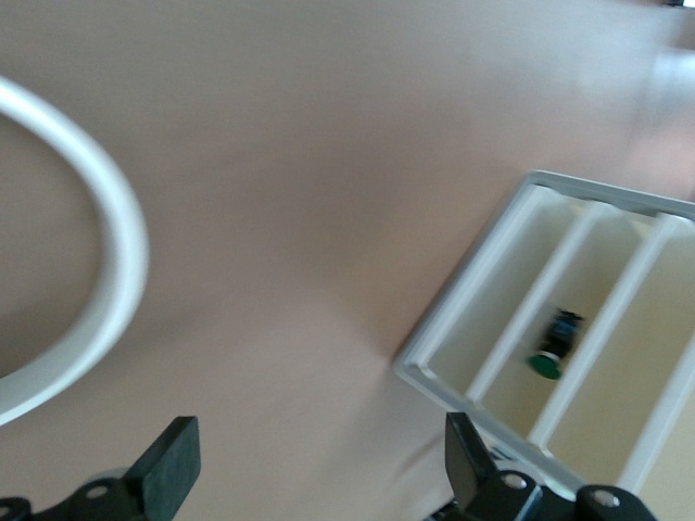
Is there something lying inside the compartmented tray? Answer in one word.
Yes
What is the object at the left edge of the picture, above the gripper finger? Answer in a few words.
Part of a white ring
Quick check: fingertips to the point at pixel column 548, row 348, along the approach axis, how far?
30.9 cm
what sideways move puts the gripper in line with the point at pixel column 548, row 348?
right 23.5 cm
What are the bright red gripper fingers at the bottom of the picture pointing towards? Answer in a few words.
The gripper fingers are black, not red.
